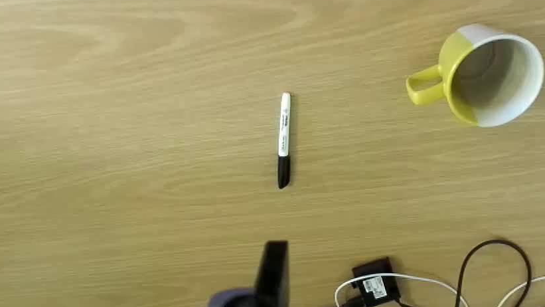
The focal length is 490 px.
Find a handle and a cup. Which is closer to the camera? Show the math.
Handle: at (423, 96), depth: about 52.9 cm
Cup: at (484, 76), depth: about 58.9 cm
Comparison: 52.9 < 58.9
Answer: handle
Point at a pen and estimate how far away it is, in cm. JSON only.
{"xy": [287, 98], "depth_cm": 60.8}
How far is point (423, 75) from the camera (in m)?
0.587
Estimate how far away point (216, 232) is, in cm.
73.2
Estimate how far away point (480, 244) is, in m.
0.767
